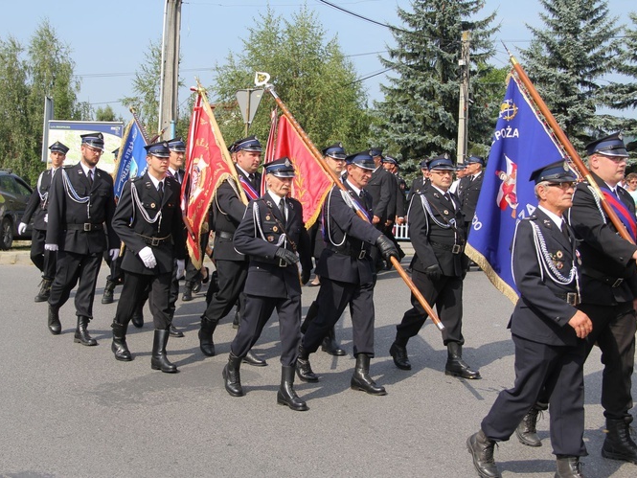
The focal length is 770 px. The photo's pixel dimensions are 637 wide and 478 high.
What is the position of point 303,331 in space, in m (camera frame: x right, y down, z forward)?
(-0.15, 0.92, 7.68)

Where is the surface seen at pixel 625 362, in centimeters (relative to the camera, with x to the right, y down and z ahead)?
(198, 80, 502)

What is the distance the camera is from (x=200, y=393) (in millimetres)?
6243

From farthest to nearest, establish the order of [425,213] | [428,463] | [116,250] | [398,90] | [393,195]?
[398,90] → [393,195] → [116,250] → [425,213] → [428,463]

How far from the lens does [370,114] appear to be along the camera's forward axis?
3042 cm

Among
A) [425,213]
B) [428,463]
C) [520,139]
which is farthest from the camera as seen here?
[425,213]

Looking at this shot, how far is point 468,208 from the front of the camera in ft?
40.9

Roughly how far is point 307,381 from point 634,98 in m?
24.7

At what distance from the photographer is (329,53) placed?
2830 cm

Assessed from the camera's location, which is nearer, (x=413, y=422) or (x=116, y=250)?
(x=413, y=422)

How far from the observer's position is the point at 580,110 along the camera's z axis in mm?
28271

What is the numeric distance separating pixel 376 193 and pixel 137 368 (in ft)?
20.0

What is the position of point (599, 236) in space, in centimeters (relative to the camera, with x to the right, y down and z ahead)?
(172, -2, 476)

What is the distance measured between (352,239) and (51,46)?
27.9 metres

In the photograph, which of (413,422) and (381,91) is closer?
(413,422)

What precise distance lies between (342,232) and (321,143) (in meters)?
22.2

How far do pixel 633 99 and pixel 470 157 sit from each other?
58.1ft

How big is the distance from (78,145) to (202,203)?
1209 centimetres

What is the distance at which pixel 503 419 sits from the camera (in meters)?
4.44

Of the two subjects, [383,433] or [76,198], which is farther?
[76,198]

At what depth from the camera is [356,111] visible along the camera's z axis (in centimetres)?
4131

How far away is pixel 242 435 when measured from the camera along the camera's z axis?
17.1ft

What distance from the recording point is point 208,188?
25.3 ft
